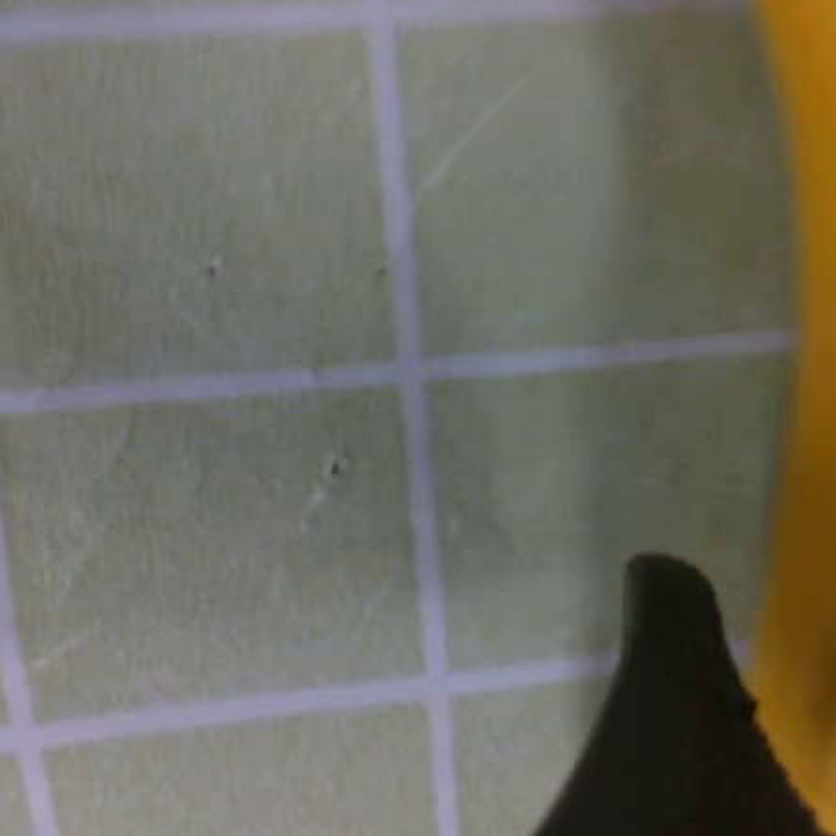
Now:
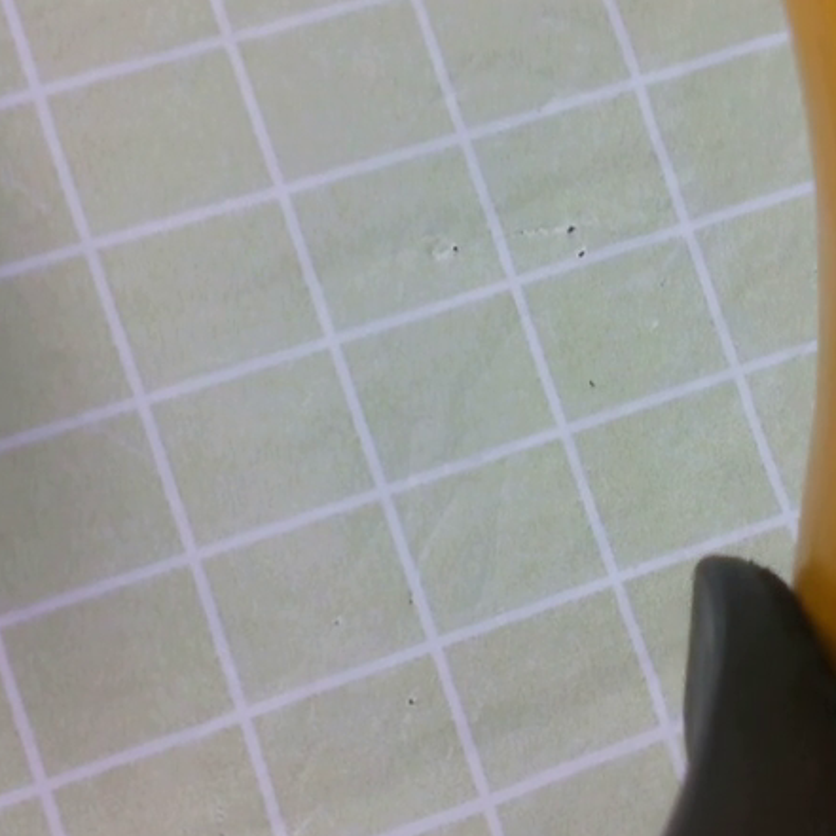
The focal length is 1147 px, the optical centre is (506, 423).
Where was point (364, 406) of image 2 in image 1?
out of view
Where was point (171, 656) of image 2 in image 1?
out of view
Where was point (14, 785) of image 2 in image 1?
out of view
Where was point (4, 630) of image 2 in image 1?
out of view
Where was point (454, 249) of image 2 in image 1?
out of view
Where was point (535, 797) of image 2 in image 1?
[527, 694]
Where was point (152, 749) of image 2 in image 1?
out of view
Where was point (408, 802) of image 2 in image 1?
[283, 651]
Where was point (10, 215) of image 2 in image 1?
out of view
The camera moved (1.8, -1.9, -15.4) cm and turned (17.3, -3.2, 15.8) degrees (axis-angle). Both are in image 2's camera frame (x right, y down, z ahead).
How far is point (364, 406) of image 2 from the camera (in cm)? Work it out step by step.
In image 1: out of view, so can't triangulate
Estimated depth ≈ 28.4 cm
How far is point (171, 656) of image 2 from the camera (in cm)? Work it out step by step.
In image 1: out of view, so can't triangulate
Estimated depth ≈ 27.4 cm
